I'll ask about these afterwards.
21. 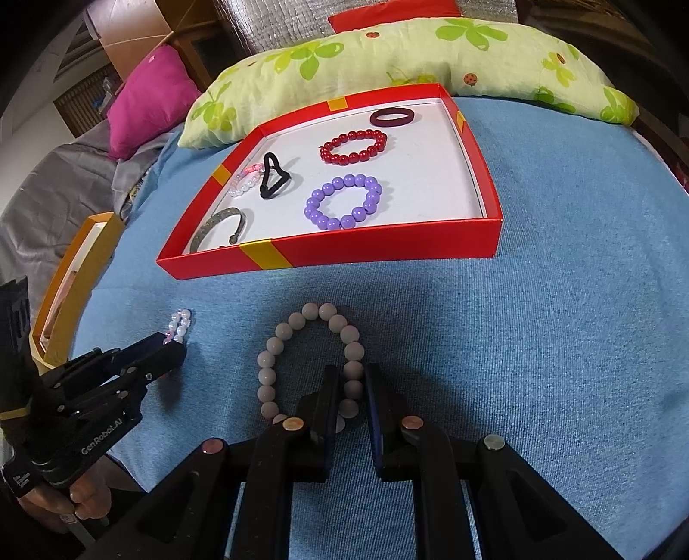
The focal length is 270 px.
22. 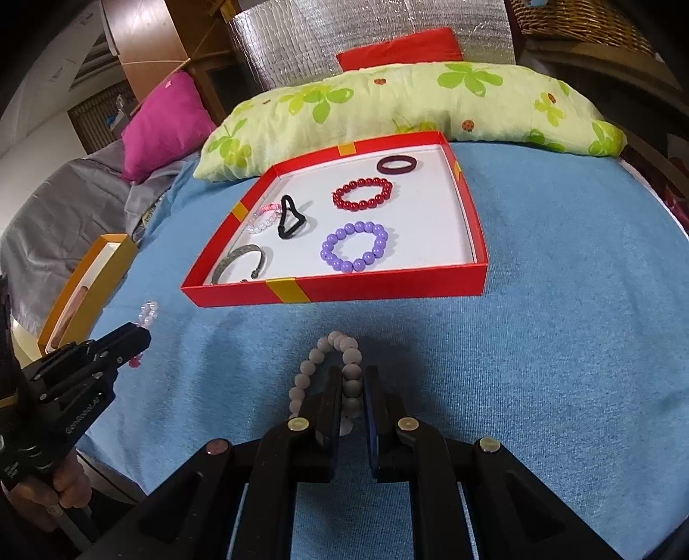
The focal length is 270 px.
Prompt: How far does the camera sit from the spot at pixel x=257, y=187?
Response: 0.345 meters from the camera.

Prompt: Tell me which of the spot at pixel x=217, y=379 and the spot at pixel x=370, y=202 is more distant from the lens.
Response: The spot at pixel x=370, y=202 is the farther one.

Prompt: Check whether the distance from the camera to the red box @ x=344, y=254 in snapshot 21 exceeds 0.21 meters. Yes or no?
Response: no

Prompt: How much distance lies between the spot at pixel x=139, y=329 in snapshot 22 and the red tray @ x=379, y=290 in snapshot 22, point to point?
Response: Roughly 0.191 meters in a straight line.

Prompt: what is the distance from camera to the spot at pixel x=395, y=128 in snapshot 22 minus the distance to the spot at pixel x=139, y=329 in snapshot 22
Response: The spot at pixel x=395, y=128 in snapshot 22 sits 0.155 meters further back.

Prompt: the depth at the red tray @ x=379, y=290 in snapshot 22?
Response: About 0.176 meters.

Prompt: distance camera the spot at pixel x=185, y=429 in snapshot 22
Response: It's 0.166 meters away.

